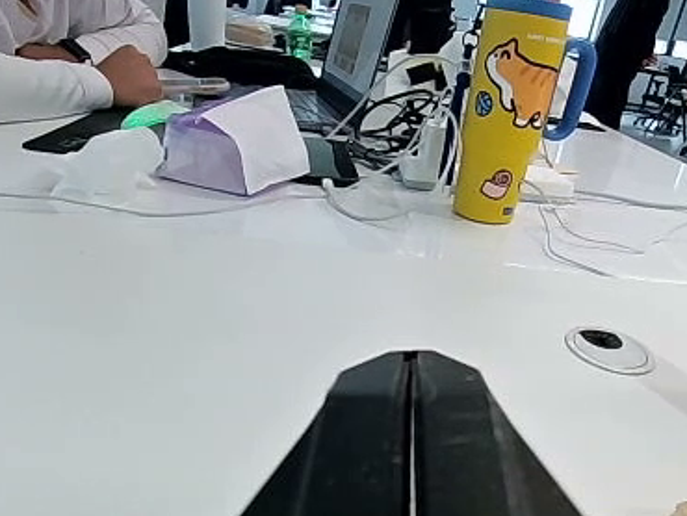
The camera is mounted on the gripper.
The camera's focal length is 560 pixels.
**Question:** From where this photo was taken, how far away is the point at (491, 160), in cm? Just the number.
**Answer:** 57.9

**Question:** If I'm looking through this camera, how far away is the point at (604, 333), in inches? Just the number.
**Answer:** 14.9

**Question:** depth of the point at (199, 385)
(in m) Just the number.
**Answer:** 0.288

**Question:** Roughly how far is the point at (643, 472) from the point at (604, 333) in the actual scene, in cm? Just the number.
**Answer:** 14.3

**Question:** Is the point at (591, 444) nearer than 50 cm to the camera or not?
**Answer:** Yep.

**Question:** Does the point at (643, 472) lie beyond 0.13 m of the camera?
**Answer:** Yep.

